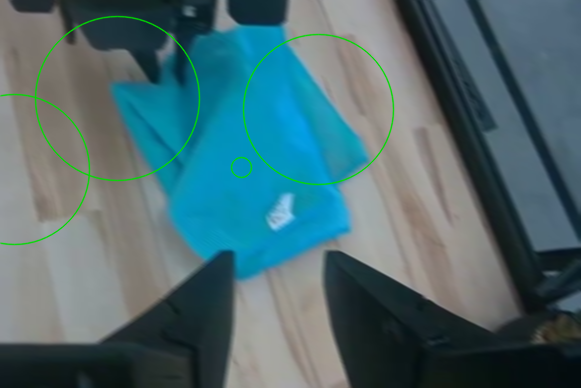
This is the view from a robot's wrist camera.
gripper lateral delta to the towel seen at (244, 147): left 1 centimeter
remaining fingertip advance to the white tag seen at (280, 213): 20 centimeters
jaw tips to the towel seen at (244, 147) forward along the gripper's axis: 22 centimeters
